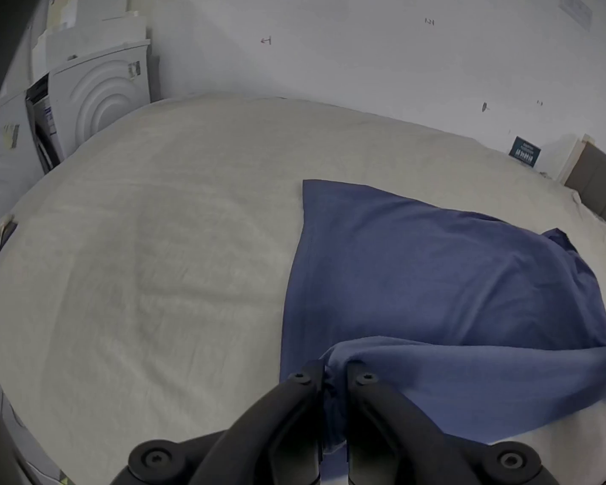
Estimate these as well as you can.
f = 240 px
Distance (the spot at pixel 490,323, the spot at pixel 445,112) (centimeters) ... 98.4
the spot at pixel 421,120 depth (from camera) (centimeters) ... 88.0
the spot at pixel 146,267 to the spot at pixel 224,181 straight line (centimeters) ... 18.9
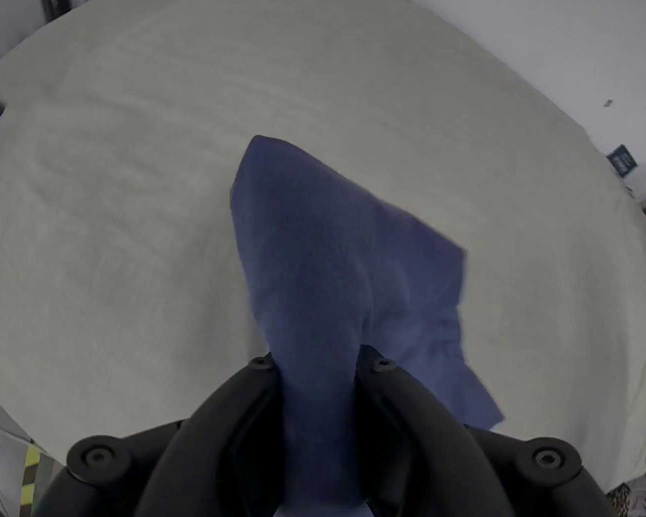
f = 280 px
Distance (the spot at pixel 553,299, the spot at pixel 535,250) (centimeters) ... 7.3
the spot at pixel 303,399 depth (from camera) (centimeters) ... 9.0
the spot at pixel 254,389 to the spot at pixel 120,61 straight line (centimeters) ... 37.7
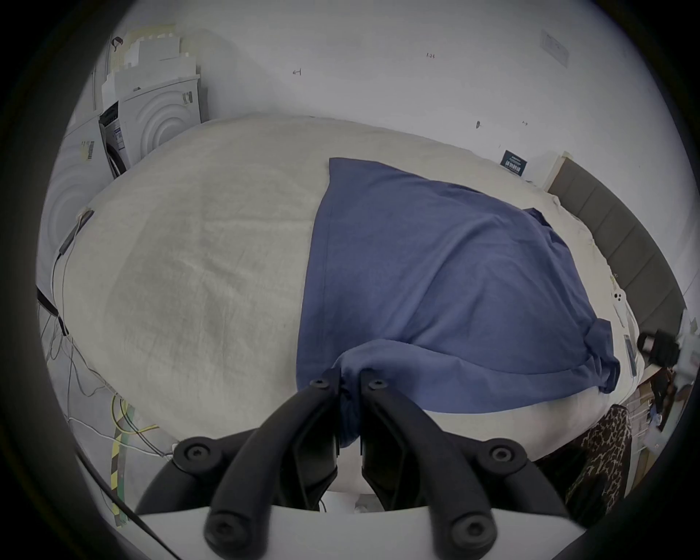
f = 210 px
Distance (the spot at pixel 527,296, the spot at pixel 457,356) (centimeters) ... 19.2
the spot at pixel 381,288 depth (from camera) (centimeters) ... 20.8
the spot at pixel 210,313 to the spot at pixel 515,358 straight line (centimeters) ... 32.4
